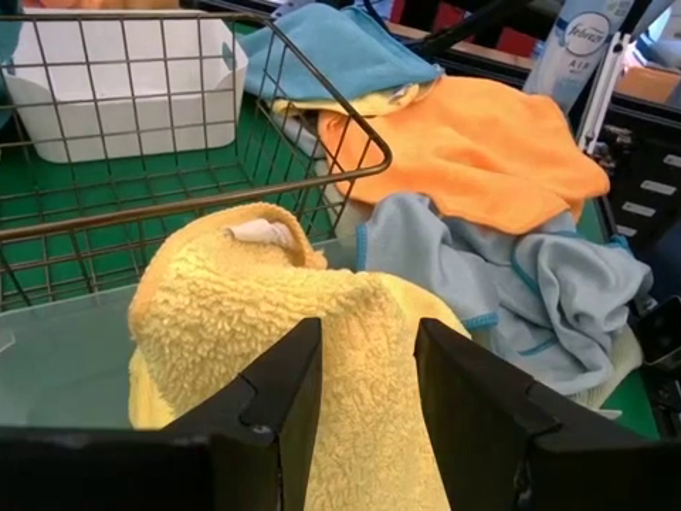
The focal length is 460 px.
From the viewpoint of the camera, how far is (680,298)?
0.34 meters

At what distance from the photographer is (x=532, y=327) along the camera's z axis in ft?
1.16

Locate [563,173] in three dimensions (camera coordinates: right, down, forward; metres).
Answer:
(0.213, -0.078, 0.451)

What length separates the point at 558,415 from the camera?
6.4cm

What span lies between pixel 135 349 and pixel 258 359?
0.706 ft

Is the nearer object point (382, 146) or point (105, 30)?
point (382, 146)

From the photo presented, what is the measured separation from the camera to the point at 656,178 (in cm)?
70.5

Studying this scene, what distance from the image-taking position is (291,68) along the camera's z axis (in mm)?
473

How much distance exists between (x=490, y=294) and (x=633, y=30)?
1.559ft

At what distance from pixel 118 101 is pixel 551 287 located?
1.191 feet

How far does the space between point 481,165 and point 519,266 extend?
0.11 meters

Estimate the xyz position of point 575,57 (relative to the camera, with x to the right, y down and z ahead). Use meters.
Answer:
(0.250, -0.212, 0.506)

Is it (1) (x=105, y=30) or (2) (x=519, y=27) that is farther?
(2) (x=519, y=27)

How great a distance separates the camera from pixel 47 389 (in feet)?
0.81

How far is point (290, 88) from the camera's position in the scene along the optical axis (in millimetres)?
469

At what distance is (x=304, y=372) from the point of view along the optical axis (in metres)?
0.08

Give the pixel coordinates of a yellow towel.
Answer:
(227, 315)

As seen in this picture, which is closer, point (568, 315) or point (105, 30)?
point (568, 315)

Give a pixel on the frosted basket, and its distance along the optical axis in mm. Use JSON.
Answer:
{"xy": [41, 361], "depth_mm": 234}
